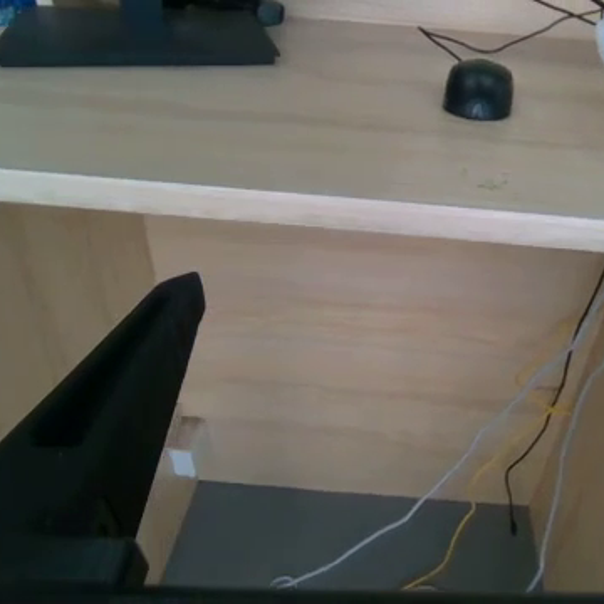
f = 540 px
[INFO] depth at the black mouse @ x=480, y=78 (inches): 14.8
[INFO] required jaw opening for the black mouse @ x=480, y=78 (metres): 0.048
